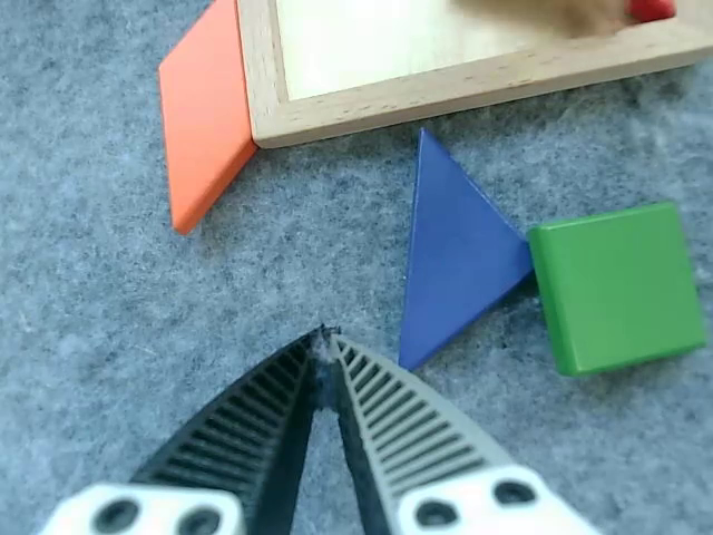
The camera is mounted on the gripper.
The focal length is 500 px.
Question: Of the two, the blue triangle @ (458,262) and the surface at (199,270), which is closest to the camera?
Answer: blue triangle @ (458,262)

Question: Between the wooden tray @ (445,99) and the green square @ (618,283), which is at greater depth?
Answer: wooden tray

Question: camera to the bench @ (100,323) distance pls
Use millimetres. Leave out the unit.
Answer: 153

